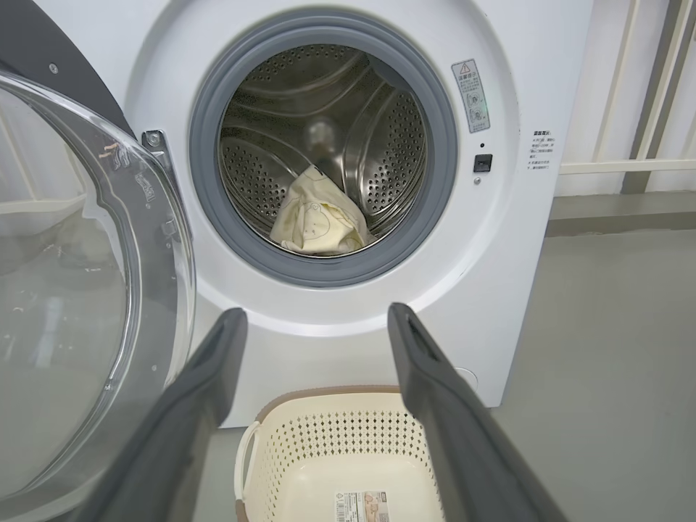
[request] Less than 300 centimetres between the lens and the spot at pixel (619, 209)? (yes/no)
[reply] Yes.
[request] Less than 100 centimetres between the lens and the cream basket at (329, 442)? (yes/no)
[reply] Yes.
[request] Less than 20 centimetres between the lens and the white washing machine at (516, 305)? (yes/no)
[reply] No.
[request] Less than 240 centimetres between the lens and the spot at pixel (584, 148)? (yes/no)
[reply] Yes.
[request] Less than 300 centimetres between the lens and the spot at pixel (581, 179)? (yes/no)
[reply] Yes.
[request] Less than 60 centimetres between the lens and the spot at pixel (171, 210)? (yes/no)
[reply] Yes.
